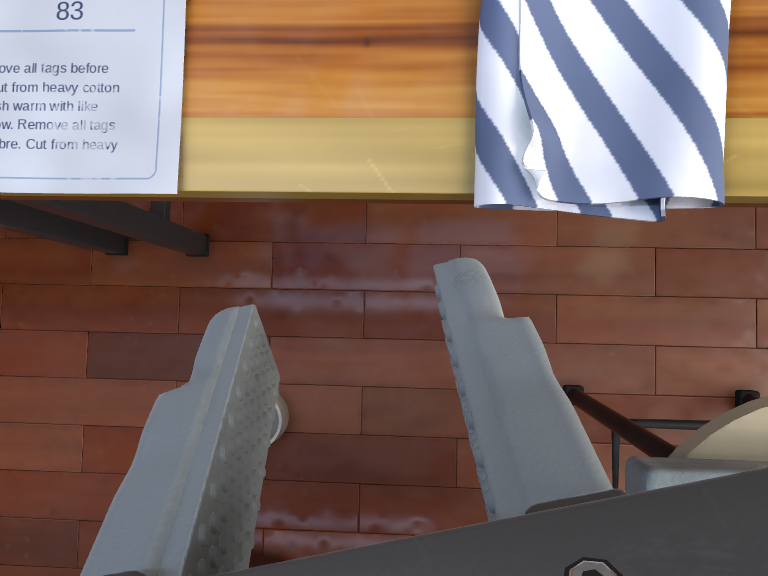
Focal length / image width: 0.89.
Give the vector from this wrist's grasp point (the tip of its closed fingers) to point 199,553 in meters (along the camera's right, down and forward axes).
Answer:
(-0.018, 0.028, -0.061)

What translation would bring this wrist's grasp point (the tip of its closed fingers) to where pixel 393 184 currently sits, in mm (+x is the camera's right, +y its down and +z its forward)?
(10, -48, 116)

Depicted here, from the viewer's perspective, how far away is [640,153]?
0.254m

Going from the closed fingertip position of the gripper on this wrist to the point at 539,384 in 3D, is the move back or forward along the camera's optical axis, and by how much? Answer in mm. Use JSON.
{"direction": "back", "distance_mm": 51}

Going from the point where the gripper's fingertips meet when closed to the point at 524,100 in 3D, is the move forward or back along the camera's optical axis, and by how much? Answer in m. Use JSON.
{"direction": "forward", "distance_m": 0.104}

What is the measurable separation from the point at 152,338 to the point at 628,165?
0.909m

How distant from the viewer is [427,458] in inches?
39.38

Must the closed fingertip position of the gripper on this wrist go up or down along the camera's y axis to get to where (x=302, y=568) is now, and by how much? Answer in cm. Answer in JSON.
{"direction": "down", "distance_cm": 1.8}

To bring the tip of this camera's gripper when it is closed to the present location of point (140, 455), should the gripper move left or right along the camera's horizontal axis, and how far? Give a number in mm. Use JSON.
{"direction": "left", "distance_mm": 31}

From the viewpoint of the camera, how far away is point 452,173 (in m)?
0.267

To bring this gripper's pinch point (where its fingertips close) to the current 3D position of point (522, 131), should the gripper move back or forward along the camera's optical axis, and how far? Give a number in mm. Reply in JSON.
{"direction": "forward", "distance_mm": 107}

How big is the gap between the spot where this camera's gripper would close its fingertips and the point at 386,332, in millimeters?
865

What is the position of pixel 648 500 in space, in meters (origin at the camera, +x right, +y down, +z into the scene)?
(0.024, 0.019, 0.062)

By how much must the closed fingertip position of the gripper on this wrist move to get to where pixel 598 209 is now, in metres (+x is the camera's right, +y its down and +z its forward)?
(0.087, -0.037, 0.106)

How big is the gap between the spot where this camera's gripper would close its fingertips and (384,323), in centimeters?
86.5

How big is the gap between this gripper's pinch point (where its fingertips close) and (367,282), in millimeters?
870

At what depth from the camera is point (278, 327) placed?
1.027 metres

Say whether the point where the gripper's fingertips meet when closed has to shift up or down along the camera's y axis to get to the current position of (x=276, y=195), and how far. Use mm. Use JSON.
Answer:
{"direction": "up", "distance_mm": 45}

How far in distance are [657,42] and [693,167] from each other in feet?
0.167

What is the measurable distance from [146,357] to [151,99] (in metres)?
0.828
